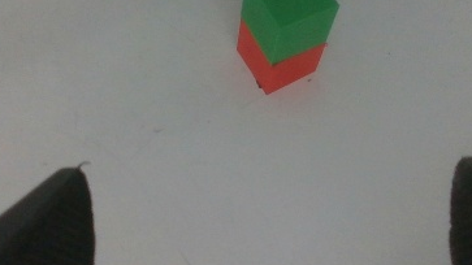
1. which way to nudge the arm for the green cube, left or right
right
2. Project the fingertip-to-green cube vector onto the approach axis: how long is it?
~29.2 cm
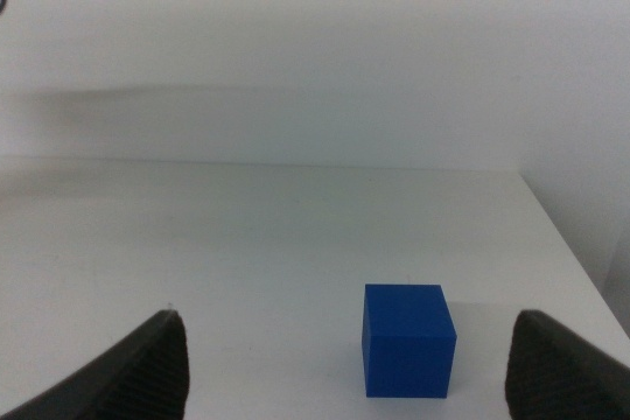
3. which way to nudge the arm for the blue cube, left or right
right
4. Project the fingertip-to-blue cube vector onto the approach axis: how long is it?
~17.1 cm
